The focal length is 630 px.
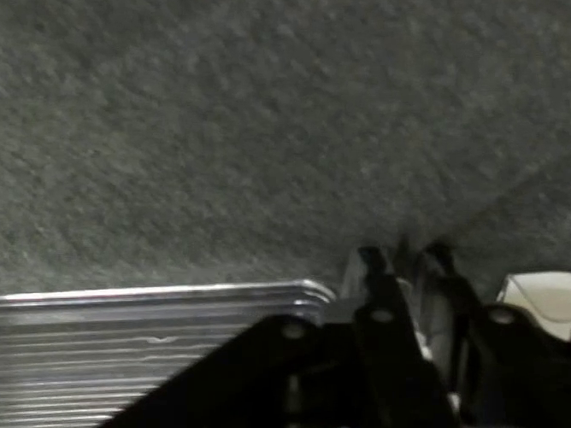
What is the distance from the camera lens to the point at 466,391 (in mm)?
132

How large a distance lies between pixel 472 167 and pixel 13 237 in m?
0.13

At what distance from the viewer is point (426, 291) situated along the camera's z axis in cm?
16.3

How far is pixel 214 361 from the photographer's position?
4.31 inches

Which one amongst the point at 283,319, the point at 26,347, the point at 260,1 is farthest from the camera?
the point at 26,347

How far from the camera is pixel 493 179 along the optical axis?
0.17 meters

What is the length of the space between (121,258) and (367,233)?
71 millimetres

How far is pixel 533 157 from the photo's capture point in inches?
6.41

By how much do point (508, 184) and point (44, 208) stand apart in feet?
0.42

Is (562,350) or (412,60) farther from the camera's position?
(412,60)

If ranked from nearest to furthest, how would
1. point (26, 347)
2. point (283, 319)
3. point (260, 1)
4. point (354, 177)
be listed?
point (283, 319), point (260, 1), point (354, 177), point (26, 347)

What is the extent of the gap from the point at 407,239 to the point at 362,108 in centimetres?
4.2

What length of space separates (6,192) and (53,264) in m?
0.03

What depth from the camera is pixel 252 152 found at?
0.539ft

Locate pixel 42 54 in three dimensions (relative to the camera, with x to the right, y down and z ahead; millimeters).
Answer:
(-58, -38, 152)

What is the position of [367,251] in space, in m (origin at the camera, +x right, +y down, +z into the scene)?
(0.022, 0.010, 0.169)

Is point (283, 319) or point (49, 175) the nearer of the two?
point (283, 319)

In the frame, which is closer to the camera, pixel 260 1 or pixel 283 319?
pixel 283 319

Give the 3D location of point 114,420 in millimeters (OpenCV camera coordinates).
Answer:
(-26, 31, 95)

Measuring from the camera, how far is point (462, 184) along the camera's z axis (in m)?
0.17

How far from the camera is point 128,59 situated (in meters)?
0.15

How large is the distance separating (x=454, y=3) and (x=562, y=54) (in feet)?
0.10

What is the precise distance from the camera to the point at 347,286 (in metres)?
0.18
